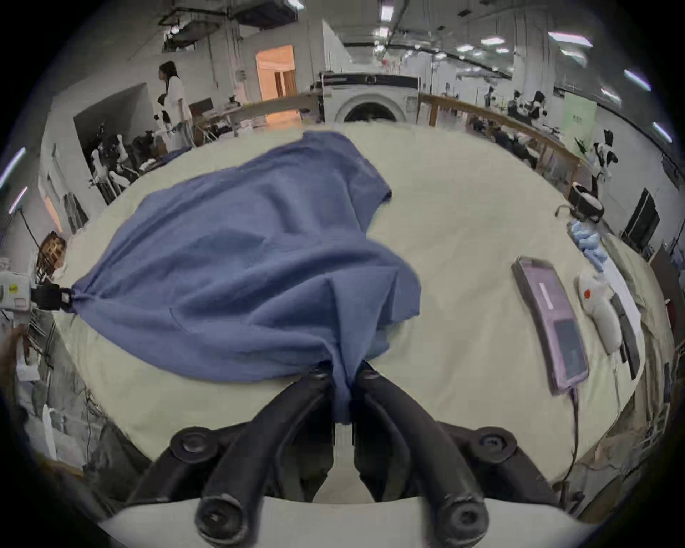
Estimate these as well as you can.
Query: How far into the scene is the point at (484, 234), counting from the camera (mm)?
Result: 223 mm.
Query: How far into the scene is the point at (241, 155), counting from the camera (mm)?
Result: 492 mm.
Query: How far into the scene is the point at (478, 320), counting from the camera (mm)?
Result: 152 mm.
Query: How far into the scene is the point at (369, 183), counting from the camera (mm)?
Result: 271 mm.
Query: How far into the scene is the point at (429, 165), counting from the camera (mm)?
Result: 358 mm.
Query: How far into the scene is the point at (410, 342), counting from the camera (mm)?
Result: 147 mm.
